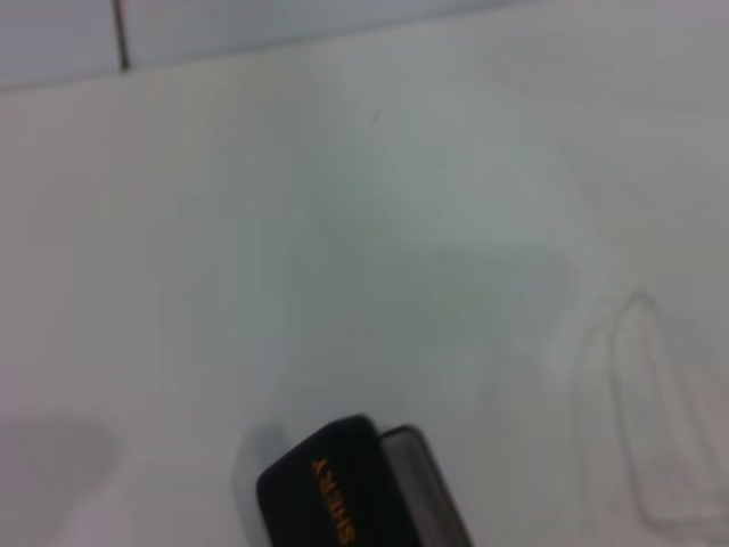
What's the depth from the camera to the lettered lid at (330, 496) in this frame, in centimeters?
27
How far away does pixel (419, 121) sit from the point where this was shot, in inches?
17
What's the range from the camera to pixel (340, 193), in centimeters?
39
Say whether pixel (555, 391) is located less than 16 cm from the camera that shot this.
No
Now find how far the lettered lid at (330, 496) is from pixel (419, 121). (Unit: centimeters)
25
